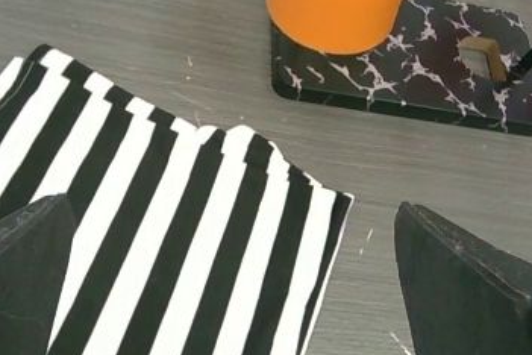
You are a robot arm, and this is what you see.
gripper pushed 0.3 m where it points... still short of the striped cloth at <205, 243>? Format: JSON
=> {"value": false}
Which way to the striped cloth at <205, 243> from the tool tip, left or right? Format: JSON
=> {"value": "left"}
